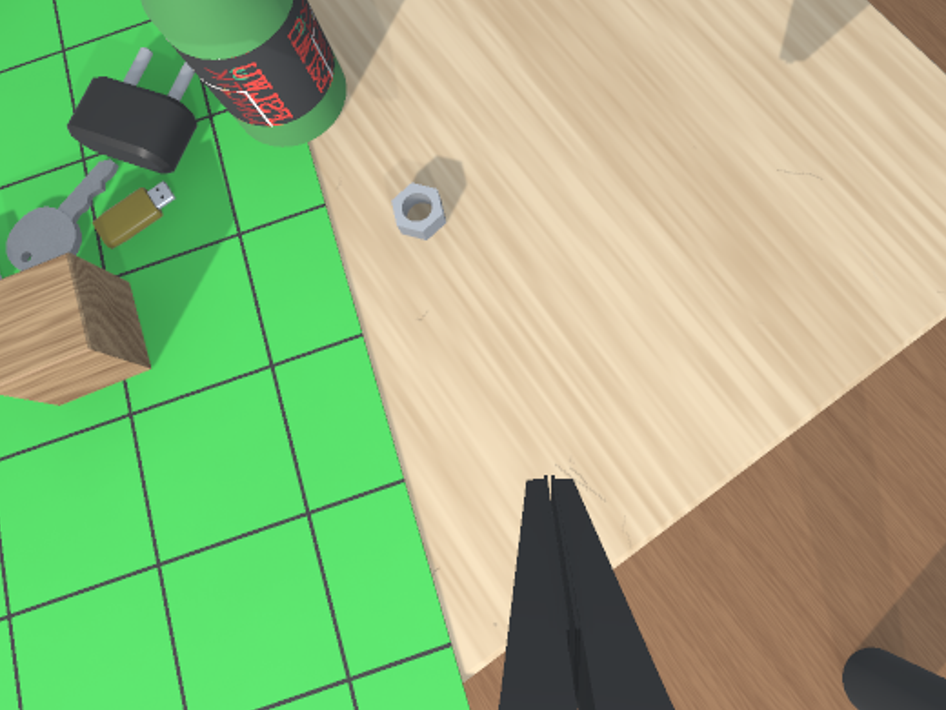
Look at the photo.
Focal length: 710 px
Q: Tell the distance of the fingers tips to the key. I need it in centimeters.
A: around 21.8 centimetres
Q: lateral offset of the surface at (x=0, y=181) from the gripper fingers? I need it in centimeters.
A: left: 19.3 centimetres
Q: What is the fingertip distance to the plug at (x=135, y=119)? I need it in centimeters.
A: around 20.3 centimetres
Q: My fingers vs the plug at (x=133, y=213): how far apart, left to right? I need it in centimeters.
A: left: 13.6 centimetres
Q: camera to the cube at (x=57, y=332) distance pls
I need it in centimeters.
A: around 21.0 centimetres
